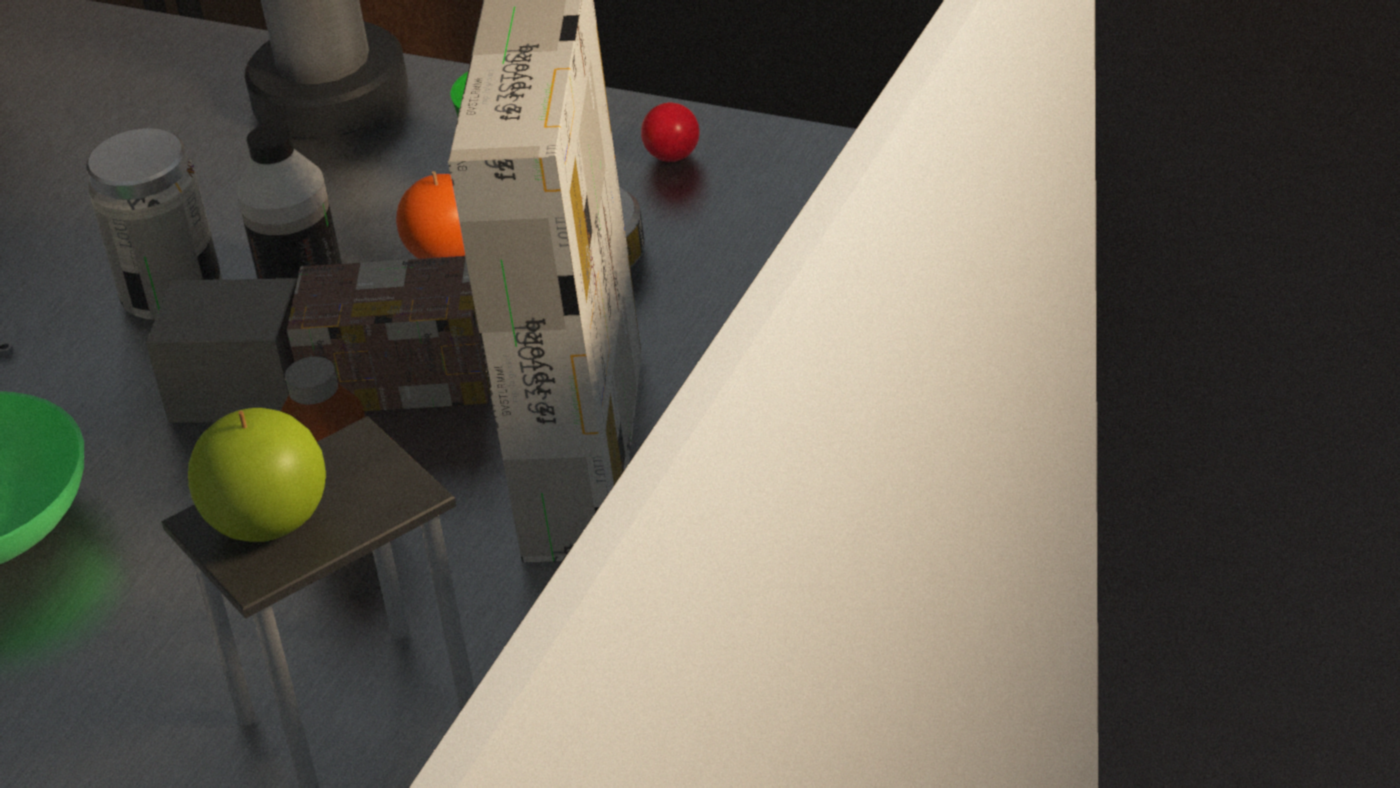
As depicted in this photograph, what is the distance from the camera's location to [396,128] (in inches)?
81.84

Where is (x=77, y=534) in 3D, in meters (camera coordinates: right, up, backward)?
(-0.396, -0.089, -1.748)

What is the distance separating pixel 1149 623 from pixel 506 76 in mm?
1456

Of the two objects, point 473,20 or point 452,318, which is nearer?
point 452,318

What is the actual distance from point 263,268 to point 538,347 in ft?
1.246

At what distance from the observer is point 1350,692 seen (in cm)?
273.0

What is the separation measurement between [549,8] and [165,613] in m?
0.438

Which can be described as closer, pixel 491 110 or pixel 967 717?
pixel 491 110

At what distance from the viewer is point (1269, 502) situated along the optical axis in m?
2.956

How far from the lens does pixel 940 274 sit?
1.680 metres

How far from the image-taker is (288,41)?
6.735ft

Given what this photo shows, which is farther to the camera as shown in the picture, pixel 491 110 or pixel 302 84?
pixel 302 84

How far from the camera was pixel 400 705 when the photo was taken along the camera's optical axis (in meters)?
1.602

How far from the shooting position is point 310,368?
1.671 m

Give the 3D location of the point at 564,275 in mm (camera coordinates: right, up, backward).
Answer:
(-76, 67, -1544)

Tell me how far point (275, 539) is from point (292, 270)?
0.433m

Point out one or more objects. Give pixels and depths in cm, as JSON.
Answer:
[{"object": "bottle", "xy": [284, 207], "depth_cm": 185.1}]

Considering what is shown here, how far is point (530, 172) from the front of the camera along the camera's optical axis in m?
1.501
